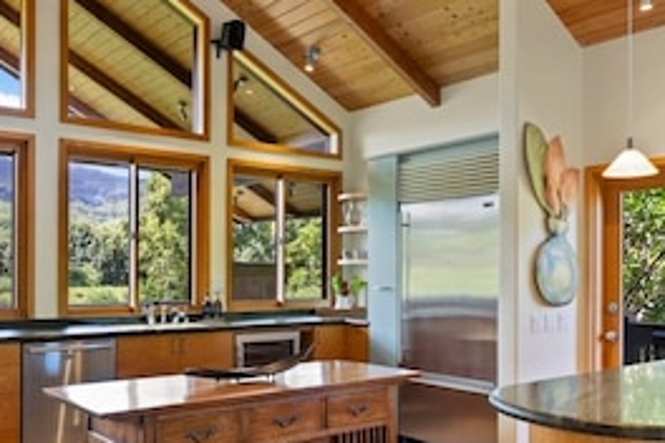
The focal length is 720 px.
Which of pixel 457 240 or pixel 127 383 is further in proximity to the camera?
pixel 457 240

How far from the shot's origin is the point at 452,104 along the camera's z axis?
5603 millimetres

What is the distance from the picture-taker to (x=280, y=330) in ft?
17.8

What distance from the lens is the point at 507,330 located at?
446cm

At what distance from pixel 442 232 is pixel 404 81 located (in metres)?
1.31

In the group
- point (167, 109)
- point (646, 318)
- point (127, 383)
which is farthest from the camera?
point (167, 109)

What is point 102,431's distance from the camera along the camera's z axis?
297cm

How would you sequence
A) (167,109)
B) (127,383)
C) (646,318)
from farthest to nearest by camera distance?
(167,109) → (646,318) → (127,383)

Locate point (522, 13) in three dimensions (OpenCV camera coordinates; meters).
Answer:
(1.12, -1.23, 4.55)

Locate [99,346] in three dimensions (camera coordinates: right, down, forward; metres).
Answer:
(-1.48, 0.79, 4.40)

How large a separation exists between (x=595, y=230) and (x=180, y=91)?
3288 mm

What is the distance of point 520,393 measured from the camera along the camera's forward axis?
7.64ft

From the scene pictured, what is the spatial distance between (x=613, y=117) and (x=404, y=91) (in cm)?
169

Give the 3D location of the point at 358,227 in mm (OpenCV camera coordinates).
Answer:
(201, 72, 6209)

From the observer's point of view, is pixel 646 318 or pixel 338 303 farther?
pixel 338 303

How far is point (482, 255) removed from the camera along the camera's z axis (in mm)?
4850

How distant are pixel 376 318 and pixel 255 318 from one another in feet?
3.15

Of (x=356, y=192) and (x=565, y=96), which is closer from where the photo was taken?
(x=565, y=96)

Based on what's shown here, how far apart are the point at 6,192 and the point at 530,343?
142 inches

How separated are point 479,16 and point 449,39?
0.31m

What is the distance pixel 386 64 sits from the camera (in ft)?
18.4

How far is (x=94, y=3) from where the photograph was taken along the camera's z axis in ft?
17.9

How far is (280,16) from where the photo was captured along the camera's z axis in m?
5.83
